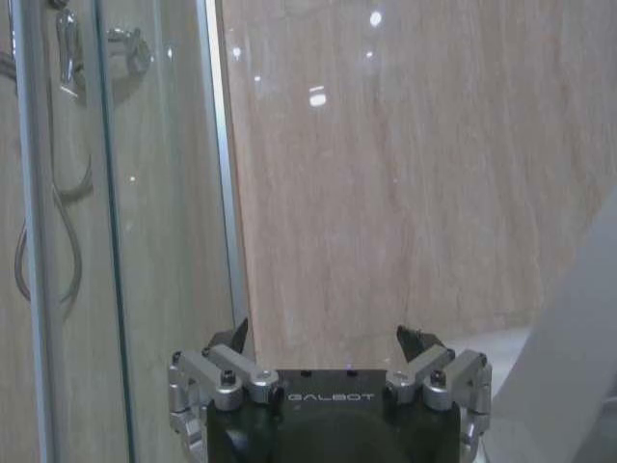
<question>Range to the surface at (356, 361)? Use a full sentence.</question>
<answer>The scene depth at the surface at (356, 361) is 68.3 cm.</answer>
<question>Let me know the depth of the surface at (363, 325). Use a full sentence.</question>
<answer>The distance from the camera to the surface at (363, 325) is 68.6 cm.</answer>
<question>From the camera's point of view, which is nearer: the surface at (579, 75) or the surface at (17, 365)? Use a full sentence.</question>
<answer>When the surface at (579, 75) and the surface at (17, 365) are compared by distance to the camera, the closer is the surface at (579, 75).</answer>
<question>From where this photo was taken, how far away is the surface at (396, 49)? Use a full sentence.</question>
<answer>The distance between the lens and the surface at (396, 49) is 73.8 cm.</answer>
<question>Report the point-to-point distance between the surface at (356, 361) and the surface at (17, 365). Use a full sentence.</question>
<answer>Going straight from the surface at (356, 361) to the surface at (17, 365) covers 83.0 cm.</answer>
<question>what depth is the surface at (214, 178) at
Use a full sentence.</question>
<answer>The surface at (214, 178) has a depth from the camera of 70.9 cm.</answer>
